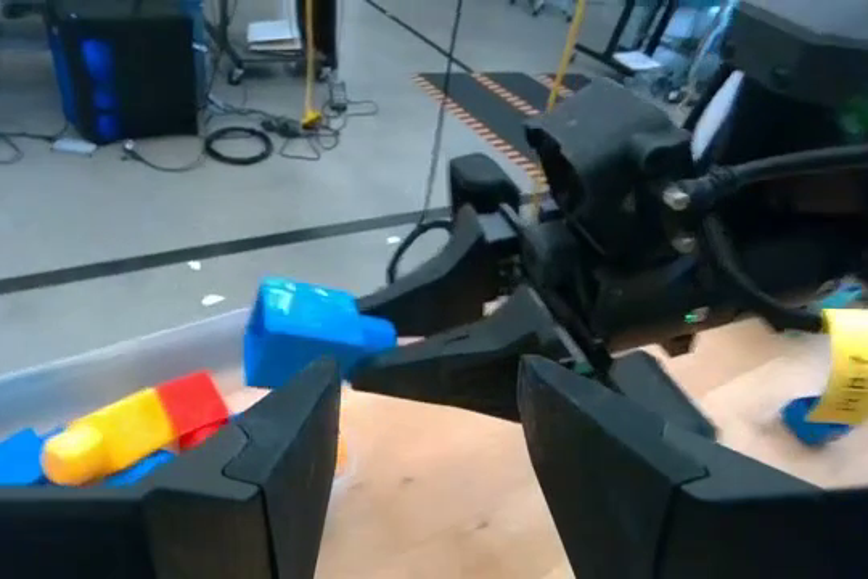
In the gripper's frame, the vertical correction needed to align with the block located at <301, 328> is 0.023 metres down.
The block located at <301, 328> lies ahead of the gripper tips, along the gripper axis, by 0.081 metres.
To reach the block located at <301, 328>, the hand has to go left.
